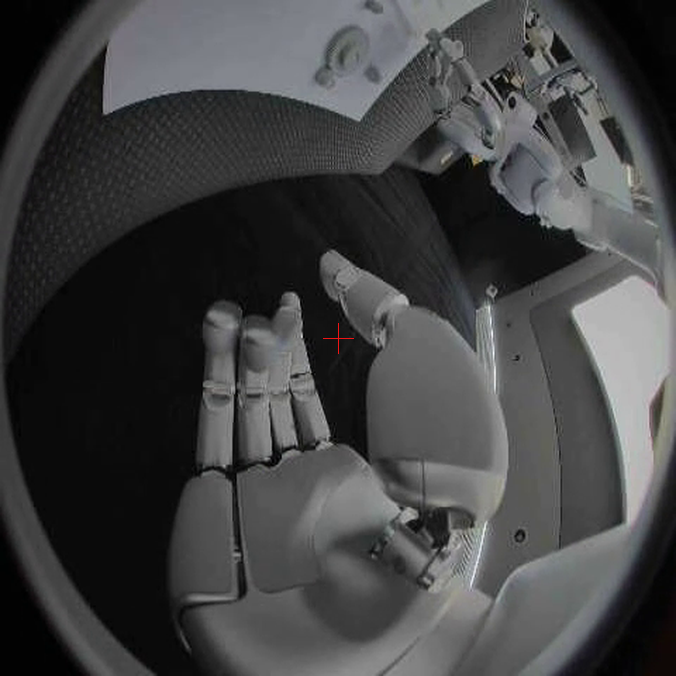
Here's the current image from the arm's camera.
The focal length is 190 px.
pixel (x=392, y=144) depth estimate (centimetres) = 46
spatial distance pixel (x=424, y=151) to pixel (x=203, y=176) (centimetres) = 150
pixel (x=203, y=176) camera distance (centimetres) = 17
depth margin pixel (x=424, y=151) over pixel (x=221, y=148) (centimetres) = 87
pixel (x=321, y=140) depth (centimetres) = 28
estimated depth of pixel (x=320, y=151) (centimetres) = 31
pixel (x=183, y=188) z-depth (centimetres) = 16
